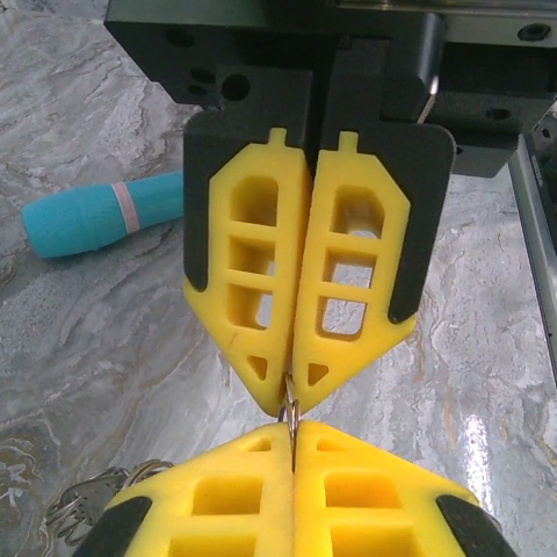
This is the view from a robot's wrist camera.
To slide the teal pen-like cylinder at column 73, row 221 away from the centre of the photo, which side of it should I push, left or right?

Right

Which side of the gripper, from the camera's view, would a correct description put the teal pen-like cylinder at column 73, row 221 on, right or left?

Left

